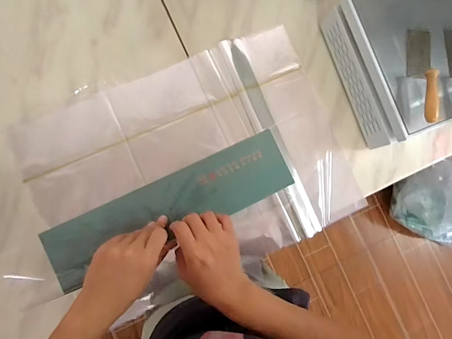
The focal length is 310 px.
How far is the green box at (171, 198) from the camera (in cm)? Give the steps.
Edges: (51, 265), (280, 154)
Actual size ≈ 37.2 cm
Size in pixels = sqrt((280 - 51)^2 + (265 - 154)^2) = 254 px
Depth = focal length * actual size / size in pixels = 310 * 37.2 / 254 = 45.4 cm
